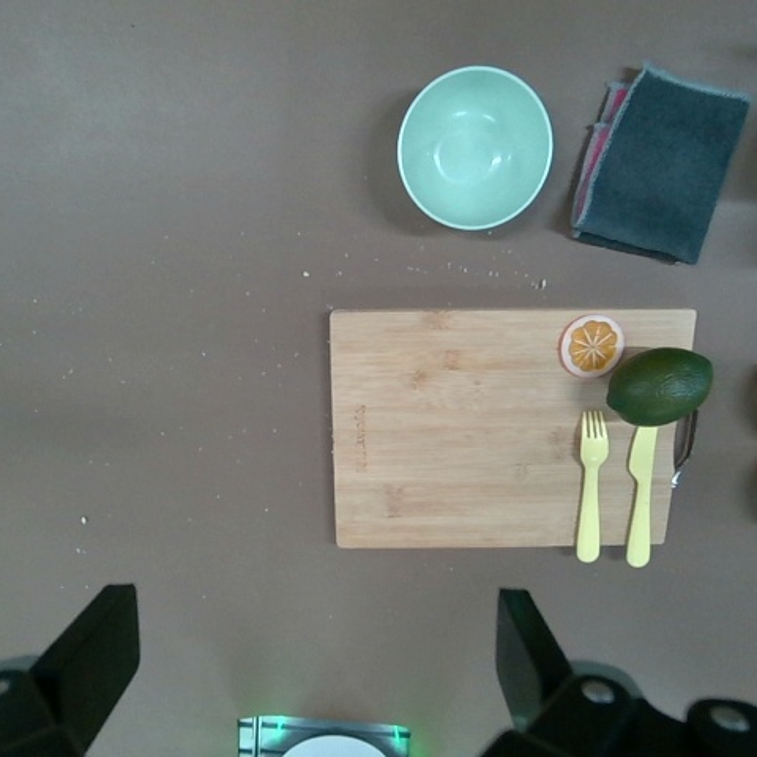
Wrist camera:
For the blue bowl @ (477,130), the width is 11.9 cm.
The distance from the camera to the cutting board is 56.7 cm.
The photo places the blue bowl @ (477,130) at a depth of 50.2 cm.
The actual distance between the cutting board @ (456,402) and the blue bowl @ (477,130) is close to 23.7 cm.
